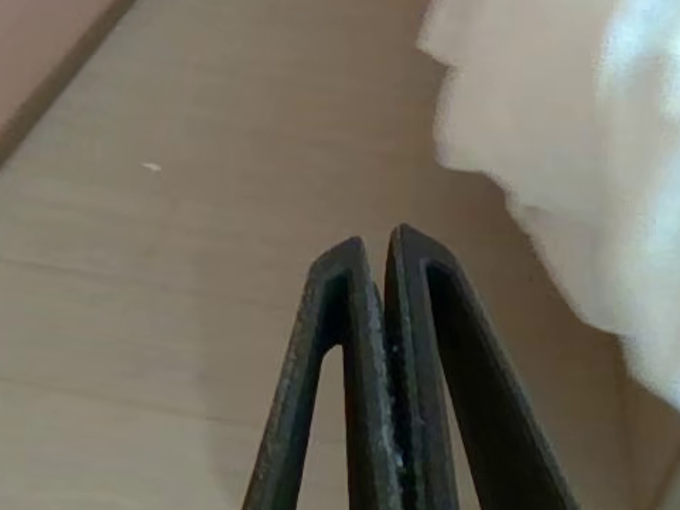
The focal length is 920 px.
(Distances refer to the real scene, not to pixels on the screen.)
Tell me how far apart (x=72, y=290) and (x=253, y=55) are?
71.7 cm

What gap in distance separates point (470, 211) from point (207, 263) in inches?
15.98

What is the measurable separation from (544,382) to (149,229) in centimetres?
56.4

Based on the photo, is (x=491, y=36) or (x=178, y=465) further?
(x=178, y=465)

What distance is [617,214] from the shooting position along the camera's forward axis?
1.535ft

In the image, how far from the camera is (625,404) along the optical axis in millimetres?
1059

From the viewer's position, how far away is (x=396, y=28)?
1869 millimetres

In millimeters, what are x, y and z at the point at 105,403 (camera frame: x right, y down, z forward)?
(-261, 164, 1009)

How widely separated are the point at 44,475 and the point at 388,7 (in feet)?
4.356

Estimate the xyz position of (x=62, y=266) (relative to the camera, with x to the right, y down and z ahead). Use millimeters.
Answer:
(-361, 15, 1190)

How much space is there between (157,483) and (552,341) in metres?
0.521

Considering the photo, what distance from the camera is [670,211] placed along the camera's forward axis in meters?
0.448

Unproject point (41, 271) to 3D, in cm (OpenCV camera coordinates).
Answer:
(-38.5, 2.2, 117.6)

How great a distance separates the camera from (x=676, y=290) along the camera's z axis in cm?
44.8

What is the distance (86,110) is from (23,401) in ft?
2.108

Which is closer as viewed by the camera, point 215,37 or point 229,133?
point 229,133

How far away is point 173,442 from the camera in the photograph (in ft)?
3.198

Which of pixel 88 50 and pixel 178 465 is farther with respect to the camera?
pixel 88 50

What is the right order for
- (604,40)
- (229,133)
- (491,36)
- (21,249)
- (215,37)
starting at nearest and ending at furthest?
(604,40) → (491,36) → (21,249) → (229,133) → (215,37)

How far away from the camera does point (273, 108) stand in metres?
1.570

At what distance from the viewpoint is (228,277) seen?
120.8 cm

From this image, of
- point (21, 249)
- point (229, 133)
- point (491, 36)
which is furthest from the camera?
point (229, 133)

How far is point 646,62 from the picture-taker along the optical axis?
0.472m
